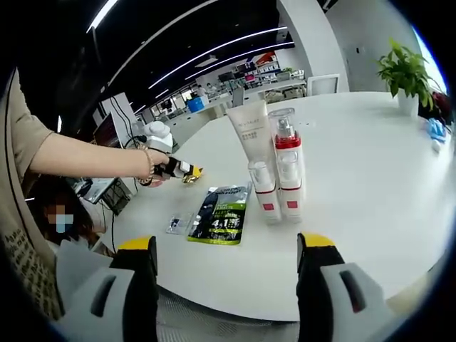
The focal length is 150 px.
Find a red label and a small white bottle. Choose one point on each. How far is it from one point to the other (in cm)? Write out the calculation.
Red label: pixel (292, 204), depth ~ 19.2 cm
Small white bottle: pixel (260, 169), depth ~ 18.0 cm
Gap across the image ~ 7.1 cm
Depth gap = 19.2 - 18.0 = 1.2 cm
Distance = sqrt(gap across the image**2 + depth gap**2) = sqrt(7.1**2 + 1.2**2) = 7.2 cm
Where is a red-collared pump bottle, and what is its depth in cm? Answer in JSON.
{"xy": [282, 120], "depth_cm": 18.3}
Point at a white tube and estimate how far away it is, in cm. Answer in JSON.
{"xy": [249, 117], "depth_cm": 20.2}
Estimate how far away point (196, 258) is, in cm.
23.1
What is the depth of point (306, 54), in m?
1.597
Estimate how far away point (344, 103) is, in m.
0.565
